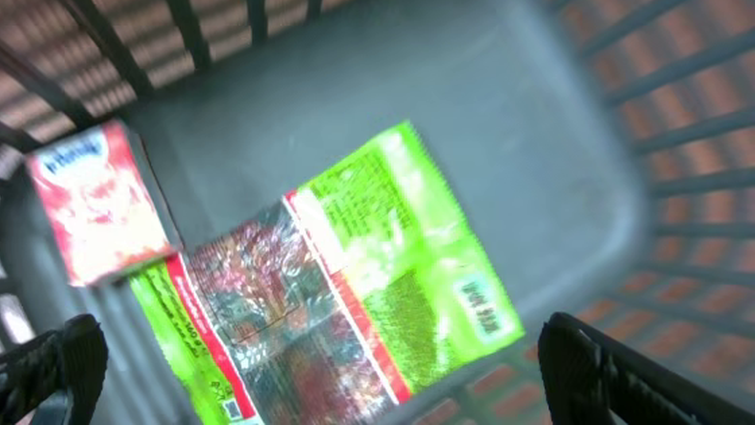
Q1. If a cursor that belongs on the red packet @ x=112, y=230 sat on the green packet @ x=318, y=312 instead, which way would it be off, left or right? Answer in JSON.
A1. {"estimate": "right"}

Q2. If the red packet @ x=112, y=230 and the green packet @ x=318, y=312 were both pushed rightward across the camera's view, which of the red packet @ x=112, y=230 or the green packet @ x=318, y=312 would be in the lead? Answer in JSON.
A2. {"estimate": "the green packet"}

